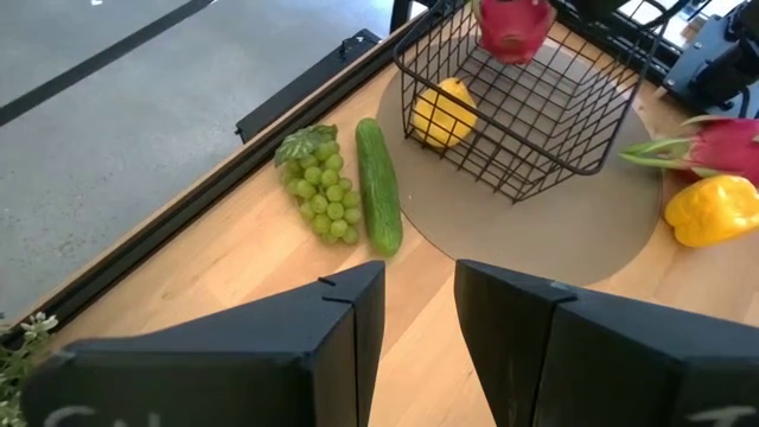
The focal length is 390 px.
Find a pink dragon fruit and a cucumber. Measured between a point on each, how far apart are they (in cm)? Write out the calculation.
Pink dragon fruit: pixel (515, 21), depth ~ 40.5 cm
Cucumber: pixel (375, 164), depth ~ 42.7 cm
Difference in the image plane ~ 21.0 cm
Depth difference = 42.7 - 40.5 = 2.2 cm
Straight-line distance = sqrt(difference in the image plane**2 + depth difference**2) = sqrt(21.0**2 + 2.2**2) = 21.1 cm
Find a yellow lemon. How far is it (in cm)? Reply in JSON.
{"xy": [444, 132], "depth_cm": 45.4}
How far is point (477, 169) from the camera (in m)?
0.472
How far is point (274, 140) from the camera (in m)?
0.450
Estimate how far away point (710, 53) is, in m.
0.578
